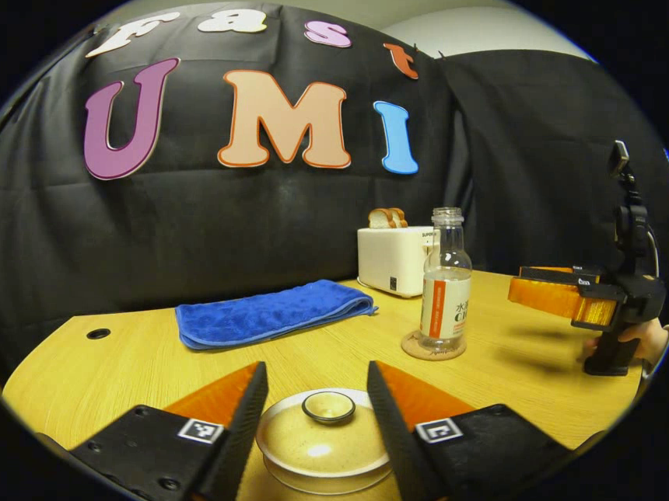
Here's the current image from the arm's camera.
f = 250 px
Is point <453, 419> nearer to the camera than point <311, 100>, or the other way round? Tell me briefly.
Point <453, 419> is in front.
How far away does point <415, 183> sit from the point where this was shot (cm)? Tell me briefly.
Somewhere near 74.3 cm.
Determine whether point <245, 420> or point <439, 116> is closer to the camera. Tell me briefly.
Point <245, 420> is closer to the camera.
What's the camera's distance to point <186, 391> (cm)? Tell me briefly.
About 19.5 cm from the camera.
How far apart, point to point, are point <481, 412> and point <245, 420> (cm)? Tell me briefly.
My estimate is 9.8 cm.
